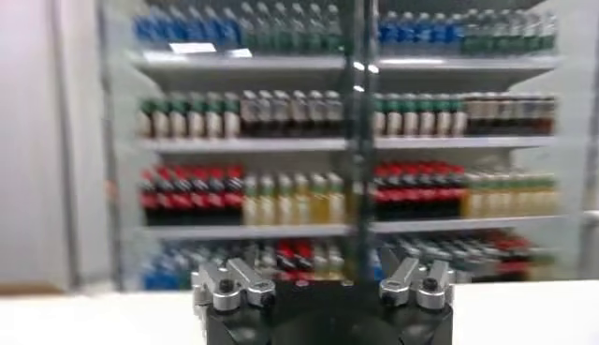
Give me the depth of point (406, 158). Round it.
About 1.63 m.
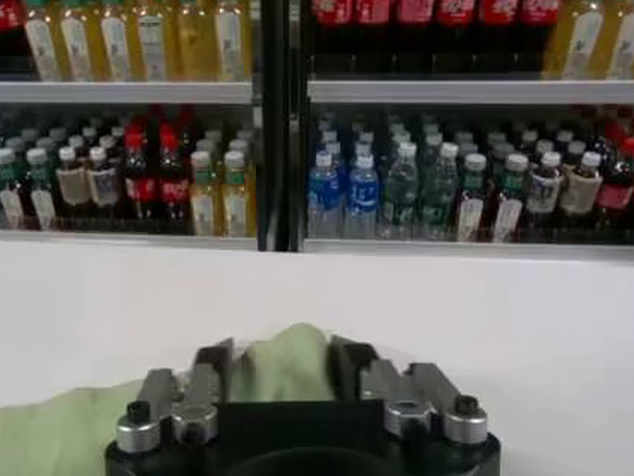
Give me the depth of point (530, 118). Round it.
About 1.20 m.
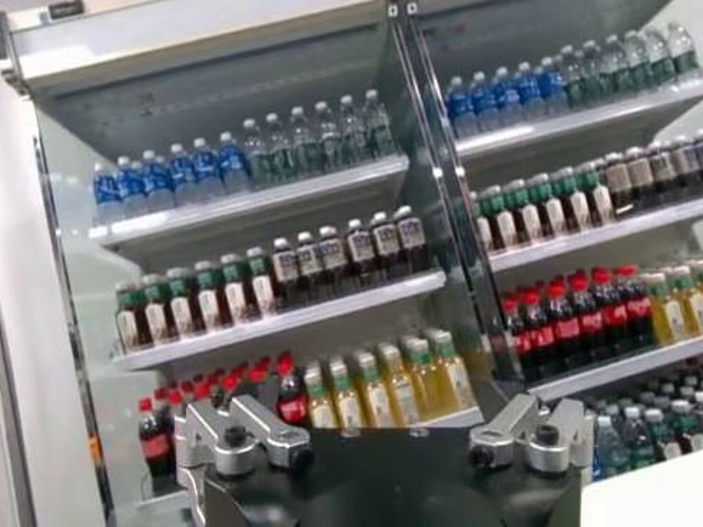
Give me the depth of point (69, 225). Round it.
About 1.15 m.
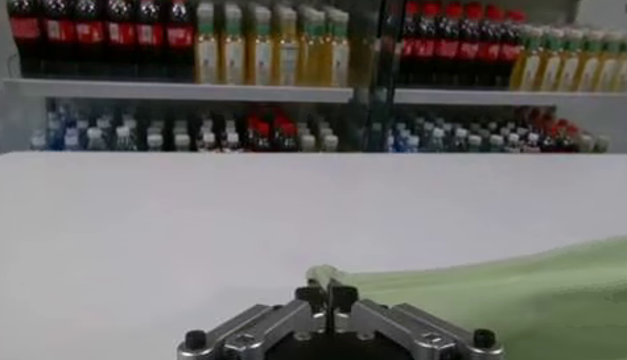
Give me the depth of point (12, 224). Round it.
About 0.33 m.
